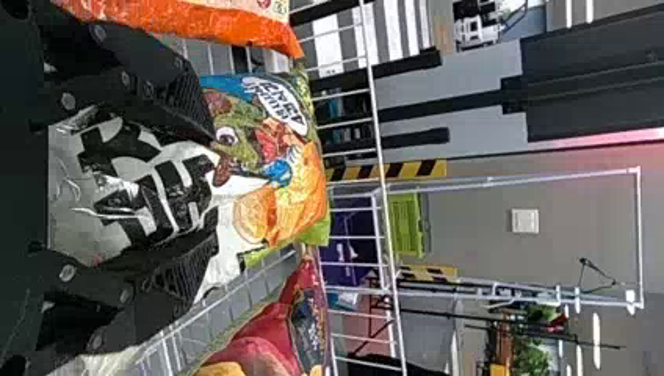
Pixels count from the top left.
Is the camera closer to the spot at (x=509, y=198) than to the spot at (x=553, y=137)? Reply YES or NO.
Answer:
NO
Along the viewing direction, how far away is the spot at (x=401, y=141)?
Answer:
~1.48 m
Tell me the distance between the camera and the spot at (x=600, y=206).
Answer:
~1.62 m
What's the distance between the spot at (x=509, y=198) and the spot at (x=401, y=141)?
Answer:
~0.76 m
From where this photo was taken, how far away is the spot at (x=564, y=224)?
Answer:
~1.69 m
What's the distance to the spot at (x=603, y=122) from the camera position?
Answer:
~1.00 m
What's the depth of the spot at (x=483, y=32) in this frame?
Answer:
~8.71 m
